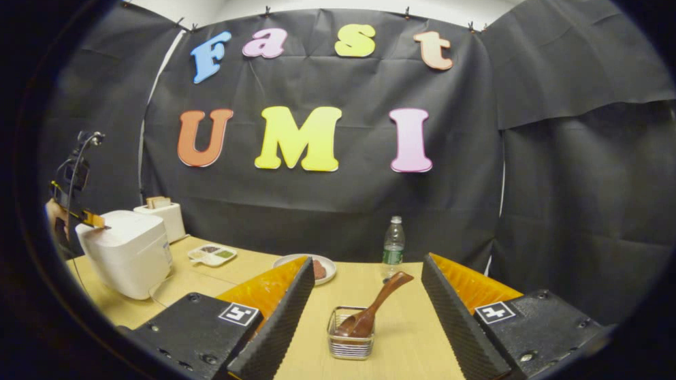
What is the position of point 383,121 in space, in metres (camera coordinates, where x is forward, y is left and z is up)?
(0.862, -0.188, 0.326)

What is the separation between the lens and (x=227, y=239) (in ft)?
2.864

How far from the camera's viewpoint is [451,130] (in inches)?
32.73

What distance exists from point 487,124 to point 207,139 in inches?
51.89

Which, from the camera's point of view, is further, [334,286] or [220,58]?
[220,58]

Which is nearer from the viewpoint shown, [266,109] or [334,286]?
[334,286]

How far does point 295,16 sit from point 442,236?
1527mm

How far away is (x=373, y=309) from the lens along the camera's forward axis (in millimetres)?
323

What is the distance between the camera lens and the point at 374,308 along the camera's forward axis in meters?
0.323

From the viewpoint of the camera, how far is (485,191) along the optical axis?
81.7 cm

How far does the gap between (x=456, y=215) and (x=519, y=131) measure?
52.8 cm

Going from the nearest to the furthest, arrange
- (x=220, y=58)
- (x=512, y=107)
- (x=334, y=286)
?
(x=334, y=286) < (x=512, y=107) < (x=220, y=58)

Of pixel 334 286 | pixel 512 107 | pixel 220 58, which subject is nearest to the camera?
pixel 334 286

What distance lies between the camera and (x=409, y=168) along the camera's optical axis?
0.843 meters

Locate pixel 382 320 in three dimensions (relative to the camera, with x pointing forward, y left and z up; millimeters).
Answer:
(407, -89, -342)

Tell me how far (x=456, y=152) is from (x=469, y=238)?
1.479ft

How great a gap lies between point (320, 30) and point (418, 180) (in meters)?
1.010

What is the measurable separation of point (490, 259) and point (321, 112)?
3.711 feet

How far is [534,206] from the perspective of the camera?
23.68 inches

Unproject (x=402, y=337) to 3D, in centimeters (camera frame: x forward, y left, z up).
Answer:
(33.6, -11.7, -35.0)

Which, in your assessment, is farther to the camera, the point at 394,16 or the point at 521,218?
the point at 394,16

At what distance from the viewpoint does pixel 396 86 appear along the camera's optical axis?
85.7 centimetres

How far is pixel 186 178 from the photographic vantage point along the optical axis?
849 millimetres
